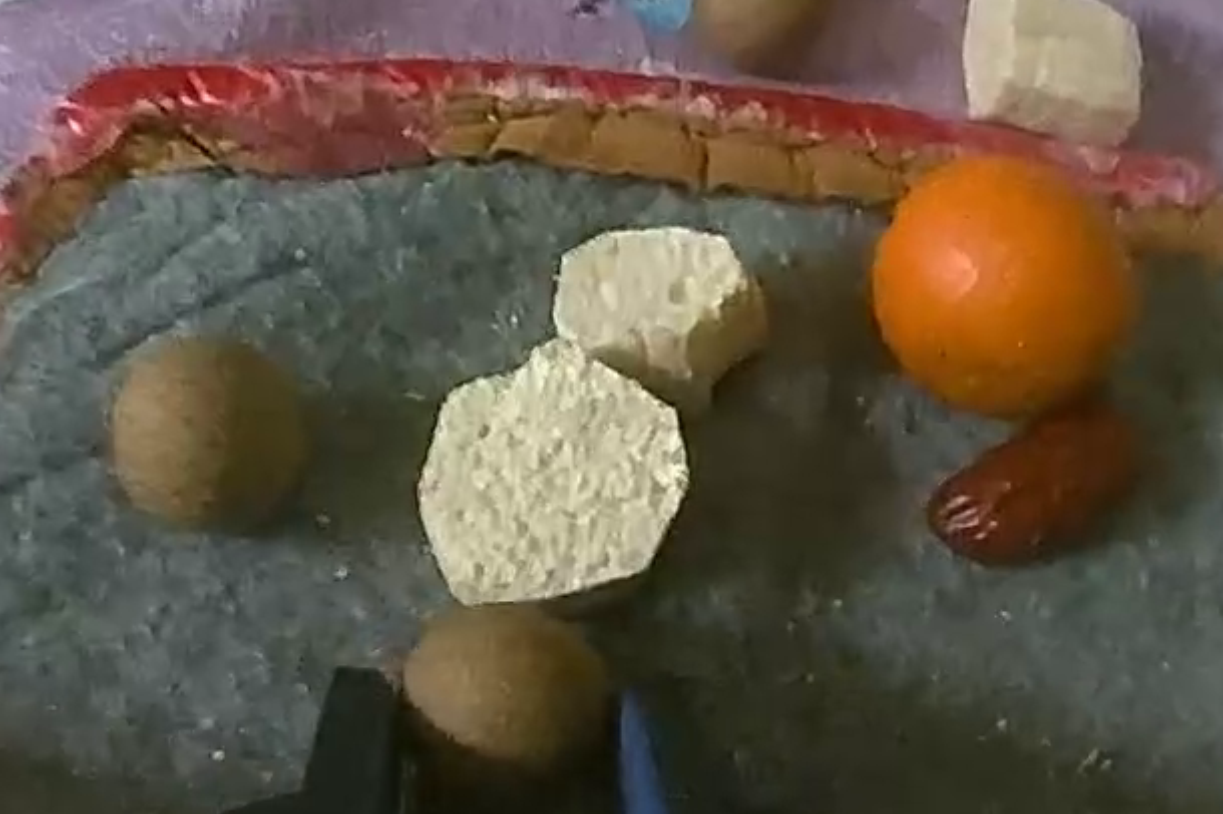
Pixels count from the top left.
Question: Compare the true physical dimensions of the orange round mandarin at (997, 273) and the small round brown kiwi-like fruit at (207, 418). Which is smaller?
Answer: the small round brown kiwi-like fruit

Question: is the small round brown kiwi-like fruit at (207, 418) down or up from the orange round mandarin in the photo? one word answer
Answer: down

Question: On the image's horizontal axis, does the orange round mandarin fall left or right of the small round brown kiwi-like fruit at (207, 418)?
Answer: right

